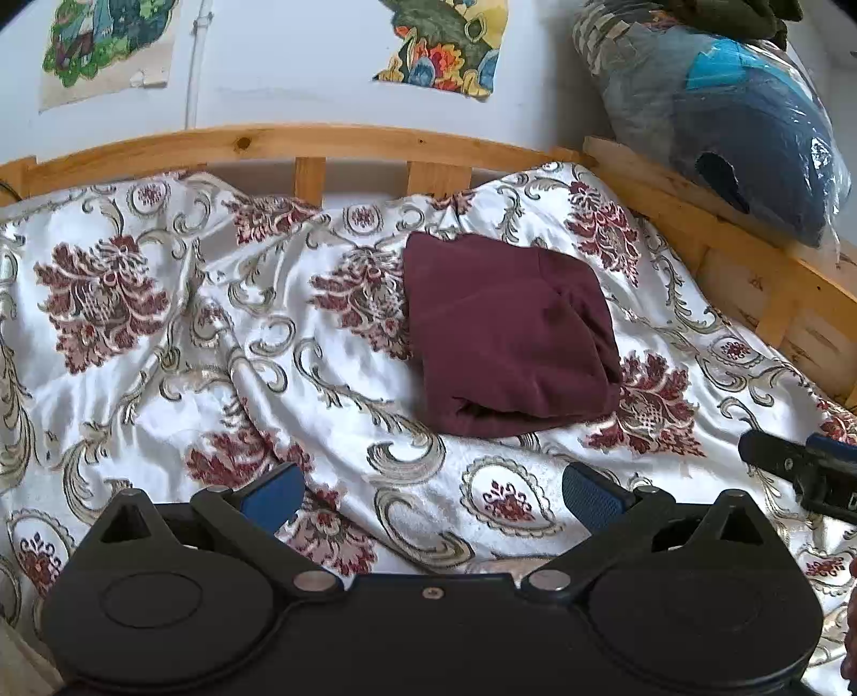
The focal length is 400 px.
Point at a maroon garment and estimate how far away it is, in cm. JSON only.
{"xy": [509, 332], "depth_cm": 35.0}
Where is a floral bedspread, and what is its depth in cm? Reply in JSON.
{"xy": [161, 332], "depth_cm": 32.8}
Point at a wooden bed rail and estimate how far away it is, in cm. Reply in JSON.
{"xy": [322, 142], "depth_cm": 52.8}
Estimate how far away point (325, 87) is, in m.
0.529
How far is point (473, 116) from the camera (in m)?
0.662
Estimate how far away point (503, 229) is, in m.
0.562
